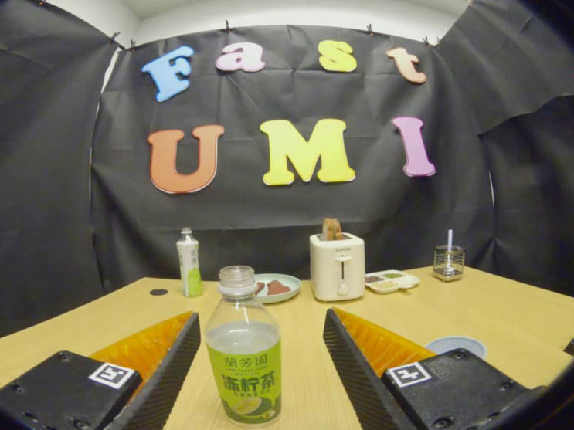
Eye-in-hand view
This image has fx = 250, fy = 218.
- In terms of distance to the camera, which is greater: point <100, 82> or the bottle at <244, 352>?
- point <100, 82>
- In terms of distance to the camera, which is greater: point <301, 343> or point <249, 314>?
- point <301, 343>
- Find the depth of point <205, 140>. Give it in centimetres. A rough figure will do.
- 87 cm
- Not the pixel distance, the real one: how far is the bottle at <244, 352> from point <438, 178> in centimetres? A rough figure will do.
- 105 cm
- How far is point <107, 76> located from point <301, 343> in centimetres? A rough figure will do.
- 145 cm
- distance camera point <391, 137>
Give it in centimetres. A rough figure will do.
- 91 cm
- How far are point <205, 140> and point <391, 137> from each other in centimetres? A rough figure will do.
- 74 cm
